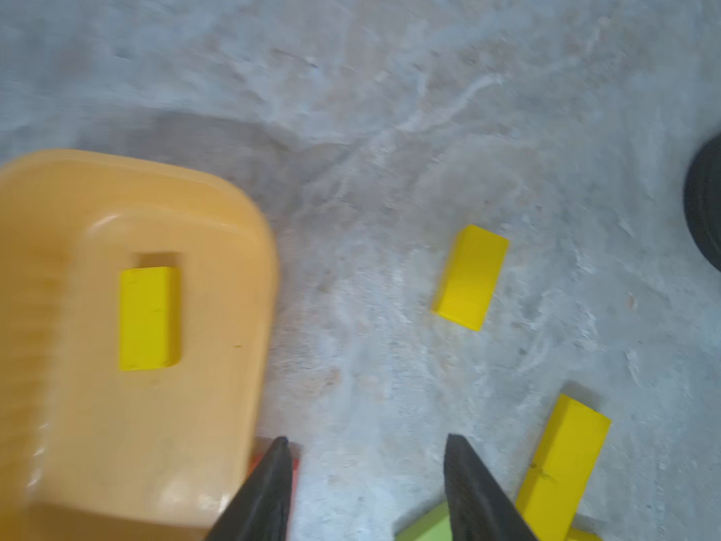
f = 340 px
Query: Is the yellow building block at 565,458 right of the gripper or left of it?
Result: right
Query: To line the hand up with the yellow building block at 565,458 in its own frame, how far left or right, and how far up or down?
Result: 12.7 centimetres right, 12.4 centimetres down
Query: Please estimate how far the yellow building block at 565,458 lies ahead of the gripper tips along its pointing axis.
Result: 8.1 centimetres
